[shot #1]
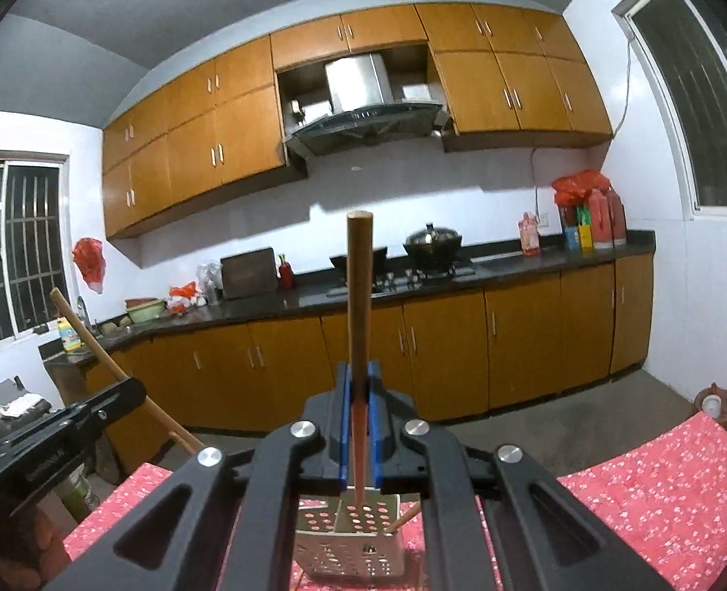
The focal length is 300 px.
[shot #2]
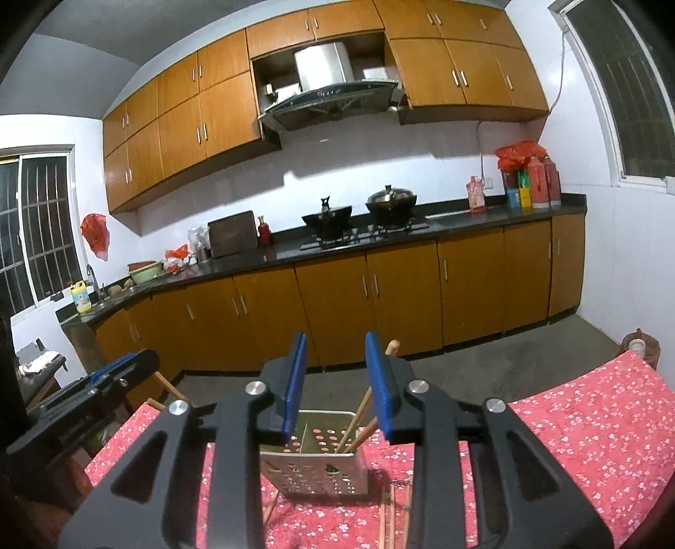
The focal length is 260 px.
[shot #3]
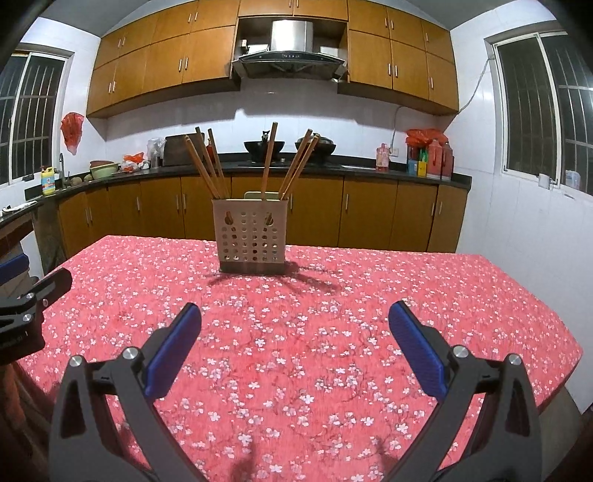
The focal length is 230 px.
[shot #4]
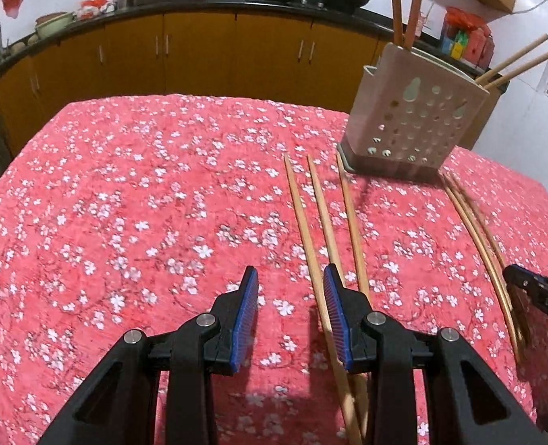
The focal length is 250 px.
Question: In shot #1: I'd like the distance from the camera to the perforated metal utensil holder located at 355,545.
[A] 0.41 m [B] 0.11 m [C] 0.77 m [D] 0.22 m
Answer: D

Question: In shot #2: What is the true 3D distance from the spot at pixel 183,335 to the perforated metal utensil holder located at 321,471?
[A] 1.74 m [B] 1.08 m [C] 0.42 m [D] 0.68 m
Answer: A

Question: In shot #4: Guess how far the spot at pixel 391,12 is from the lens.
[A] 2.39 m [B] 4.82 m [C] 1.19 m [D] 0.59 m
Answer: C

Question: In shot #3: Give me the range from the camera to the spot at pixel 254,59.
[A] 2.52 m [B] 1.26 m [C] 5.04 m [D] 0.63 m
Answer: B

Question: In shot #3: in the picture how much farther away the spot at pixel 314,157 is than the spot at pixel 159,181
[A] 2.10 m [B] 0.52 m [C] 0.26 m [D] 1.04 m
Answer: C

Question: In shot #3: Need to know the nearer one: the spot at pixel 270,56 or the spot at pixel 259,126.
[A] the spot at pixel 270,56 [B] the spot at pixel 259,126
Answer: A

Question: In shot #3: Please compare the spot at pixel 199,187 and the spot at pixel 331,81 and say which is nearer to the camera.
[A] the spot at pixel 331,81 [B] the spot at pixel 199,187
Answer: B

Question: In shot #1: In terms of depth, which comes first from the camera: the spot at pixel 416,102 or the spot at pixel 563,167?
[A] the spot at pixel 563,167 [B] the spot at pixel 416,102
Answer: B

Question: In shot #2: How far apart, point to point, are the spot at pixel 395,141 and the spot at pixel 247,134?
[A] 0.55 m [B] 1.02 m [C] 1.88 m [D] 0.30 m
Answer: B

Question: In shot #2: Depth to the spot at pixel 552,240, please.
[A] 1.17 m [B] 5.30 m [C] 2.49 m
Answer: A

